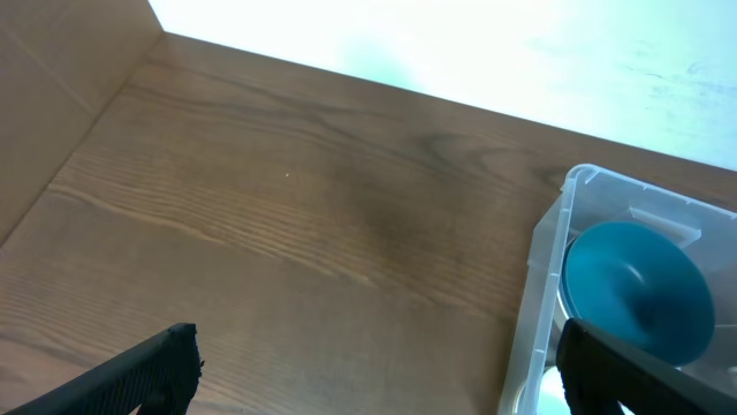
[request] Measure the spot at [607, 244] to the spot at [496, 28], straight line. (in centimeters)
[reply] 32.6 centimeters.
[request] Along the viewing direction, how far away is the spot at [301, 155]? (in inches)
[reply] 23.4 inches.
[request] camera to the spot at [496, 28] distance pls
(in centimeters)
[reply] 51.8 centimeters.
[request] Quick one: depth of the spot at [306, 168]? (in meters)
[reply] 0.583 meters.
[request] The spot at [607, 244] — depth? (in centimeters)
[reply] 47.2 centimeters.
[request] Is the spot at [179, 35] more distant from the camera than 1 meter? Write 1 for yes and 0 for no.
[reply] 0
